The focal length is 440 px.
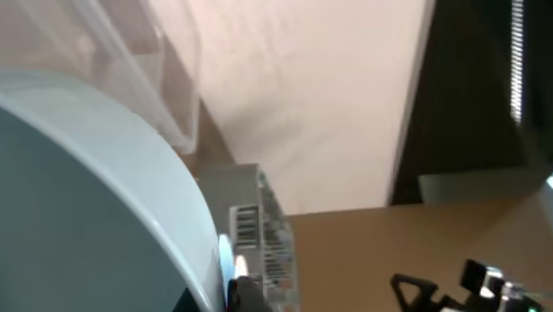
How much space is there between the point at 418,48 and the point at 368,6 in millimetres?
144

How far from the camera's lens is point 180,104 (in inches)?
14.18

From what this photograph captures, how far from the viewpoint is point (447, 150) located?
1167 millimetres

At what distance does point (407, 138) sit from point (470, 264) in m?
0.455

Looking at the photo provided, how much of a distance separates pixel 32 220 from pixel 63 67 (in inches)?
5.85

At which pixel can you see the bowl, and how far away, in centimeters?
(29, 209), 12.0 centimeters

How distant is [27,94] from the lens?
70 mm

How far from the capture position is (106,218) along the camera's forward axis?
0.116m

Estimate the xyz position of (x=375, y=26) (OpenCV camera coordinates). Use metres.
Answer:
(0.140, -0.188, 0.654)

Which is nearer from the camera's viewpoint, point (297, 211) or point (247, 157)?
point (247, 157)

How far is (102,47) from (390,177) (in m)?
1.048

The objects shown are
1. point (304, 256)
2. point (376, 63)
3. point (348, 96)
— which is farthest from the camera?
point (304, 256)

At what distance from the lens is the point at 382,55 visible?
71.7cm

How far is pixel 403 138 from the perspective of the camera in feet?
3.278

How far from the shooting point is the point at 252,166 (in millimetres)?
662

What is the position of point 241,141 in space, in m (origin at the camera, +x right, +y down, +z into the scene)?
(-0.075, -0.032, 0.928)

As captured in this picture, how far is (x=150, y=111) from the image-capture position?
10.94 inches

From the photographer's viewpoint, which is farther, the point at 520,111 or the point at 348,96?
the point at 520,111
